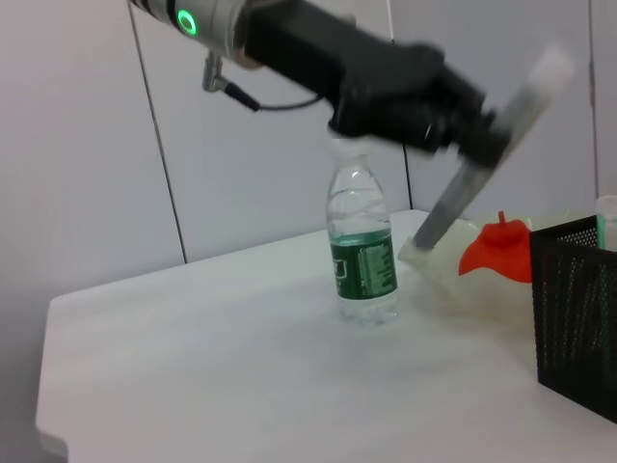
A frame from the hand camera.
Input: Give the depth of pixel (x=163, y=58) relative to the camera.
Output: ~84.0 centimeters
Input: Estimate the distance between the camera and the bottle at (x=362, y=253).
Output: ~53.6 centimeters
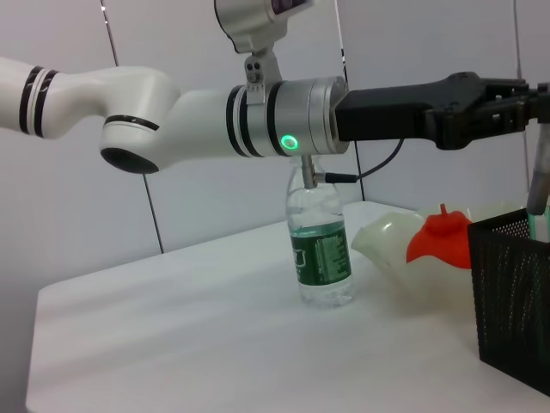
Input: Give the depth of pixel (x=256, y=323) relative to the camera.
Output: ~54.9 centimeters
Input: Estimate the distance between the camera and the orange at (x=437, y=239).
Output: ~54.5 centimeters
